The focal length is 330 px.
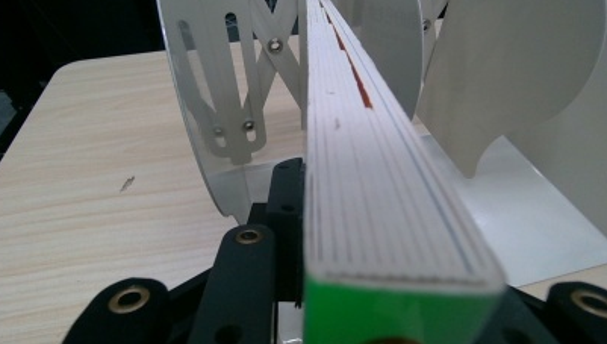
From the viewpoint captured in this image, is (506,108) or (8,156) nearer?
(506,108)

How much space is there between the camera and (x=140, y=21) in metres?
1.180

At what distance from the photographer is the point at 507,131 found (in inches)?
7.11

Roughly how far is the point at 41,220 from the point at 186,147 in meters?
0.113

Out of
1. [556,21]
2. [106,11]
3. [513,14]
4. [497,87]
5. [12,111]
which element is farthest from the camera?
[12,111]

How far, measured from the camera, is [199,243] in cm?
21.4

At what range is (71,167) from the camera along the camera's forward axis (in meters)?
0.262

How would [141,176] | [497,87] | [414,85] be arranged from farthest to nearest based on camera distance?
[141,176], [497,87], [414,85]

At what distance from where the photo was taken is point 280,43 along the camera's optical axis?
198 mm

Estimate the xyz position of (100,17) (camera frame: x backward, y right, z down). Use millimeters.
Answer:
(-1122, -704, -536)

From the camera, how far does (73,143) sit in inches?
11.09

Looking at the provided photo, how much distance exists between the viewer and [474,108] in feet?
0.664

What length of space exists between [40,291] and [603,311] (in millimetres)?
255

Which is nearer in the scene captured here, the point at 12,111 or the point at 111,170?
the point at 111,170

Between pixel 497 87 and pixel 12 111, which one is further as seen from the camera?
pixel 12 111

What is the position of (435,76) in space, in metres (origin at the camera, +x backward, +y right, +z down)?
(-0.237, 0.095, -0.069)

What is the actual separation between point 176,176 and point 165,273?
81 mm

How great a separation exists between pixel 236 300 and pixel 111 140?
0.274 meters

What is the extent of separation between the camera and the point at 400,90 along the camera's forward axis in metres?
0.126

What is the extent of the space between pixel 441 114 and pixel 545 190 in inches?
3.69

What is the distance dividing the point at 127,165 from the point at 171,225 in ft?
0.250

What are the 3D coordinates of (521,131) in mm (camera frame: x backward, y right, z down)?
(-260, 172, -32)

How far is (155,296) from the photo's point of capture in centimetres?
7.0
